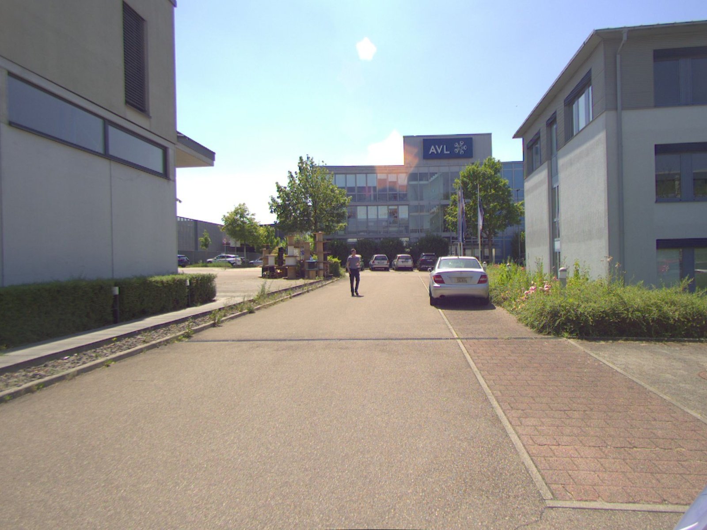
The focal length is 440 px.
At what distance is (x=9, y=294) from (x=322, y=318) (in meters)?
5.91

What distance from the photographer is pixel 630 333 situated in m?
7.68

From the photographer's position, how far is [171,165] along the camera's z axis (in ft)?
55.5

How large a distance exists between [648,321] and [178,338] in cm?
863

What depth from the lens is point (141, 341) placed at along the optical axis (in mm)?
7784

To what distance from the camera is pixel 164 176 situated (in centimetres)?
1341

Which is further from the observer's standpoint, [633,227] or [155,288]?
[633,227]

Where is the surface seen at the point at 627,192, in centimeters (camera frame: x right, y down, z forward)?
(957, -244, 1481)

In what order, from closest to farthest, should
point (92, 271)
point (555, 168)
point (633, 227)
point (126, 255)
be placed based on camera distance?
point (92, 271), point (126, 255), point (633, 227), point (555, 168)

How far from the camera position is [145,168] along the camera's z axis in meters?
12.6

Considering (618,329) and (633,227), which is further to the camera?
(633,227)

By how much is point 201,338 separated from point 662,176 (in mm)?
15754

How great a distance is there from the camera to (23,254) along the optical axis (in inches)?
337

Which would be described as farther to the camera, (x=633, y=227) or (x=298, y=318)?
(x=633, y=227)

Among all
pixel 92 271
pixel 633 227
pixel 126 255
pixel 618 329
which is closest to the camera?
pixel 618 329

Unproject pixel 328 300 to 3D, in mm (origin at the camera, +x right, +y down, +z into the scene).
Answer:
(-817, 1159, 15103)

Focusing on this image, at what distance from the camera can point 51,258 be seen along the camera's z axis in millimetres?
9197

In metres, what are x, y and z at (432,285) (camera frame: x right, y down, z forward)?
(2.37, 0.59, 12.94)

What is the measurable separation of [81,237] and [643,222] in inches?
661

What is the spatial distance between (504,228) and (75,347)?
4130 cm

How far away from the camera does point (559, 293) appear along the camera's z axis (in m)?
8.31

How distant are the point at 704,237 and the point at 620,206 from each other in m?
2.90

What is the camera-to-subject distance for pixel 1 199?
26.8 feet
